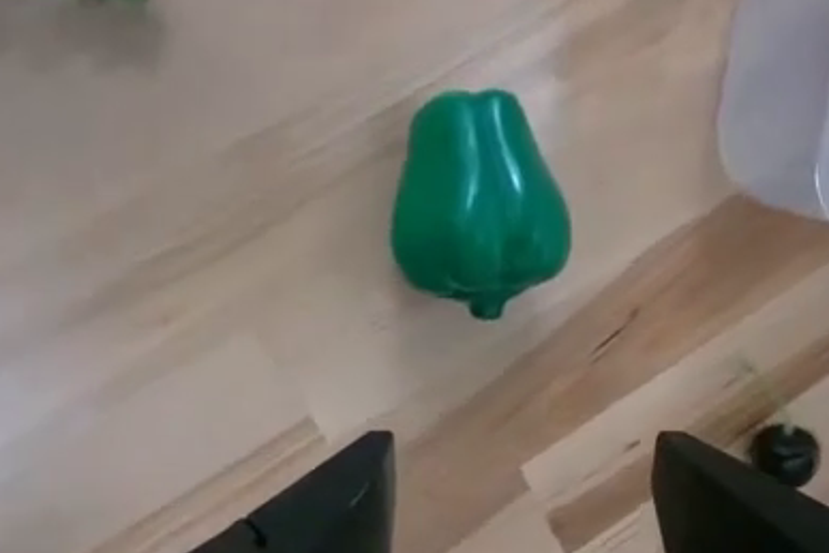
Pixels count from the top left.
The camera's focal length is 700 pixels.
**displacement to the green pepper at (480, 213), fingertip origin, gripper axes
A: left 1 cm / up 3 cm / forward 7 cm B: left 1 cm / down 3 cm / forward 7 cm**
A: left 1 cm / up 3 cm / forward 7 cm

